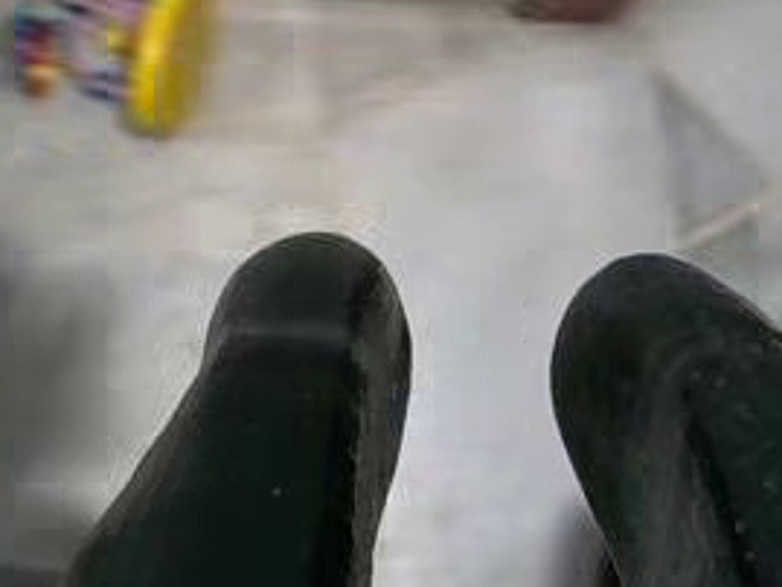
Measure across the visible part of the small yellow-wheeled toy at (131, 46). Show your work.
Physical span ≈ 11.2 cm
Endpoints: (10, 18), (205, 64)
Span in the image = √((205 - 10)² + (64 - 18)²) = 200 px
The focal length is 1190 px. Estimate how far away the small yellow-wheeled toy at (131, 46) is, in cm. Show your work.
Depth = focal length · physical span / span in the image = 1190 · 11.2 / 200 = 66.6 cm
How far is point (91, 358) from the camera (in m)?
0.654
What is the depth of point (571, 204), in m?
0.721
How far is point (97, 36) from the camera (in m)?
0.671
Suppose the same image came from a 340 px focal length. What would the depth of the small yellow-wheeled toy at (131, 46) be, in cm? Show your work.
Depth = focal length · physical span / span in the image = 340 · 11.2 / 200 = 19.0 cm
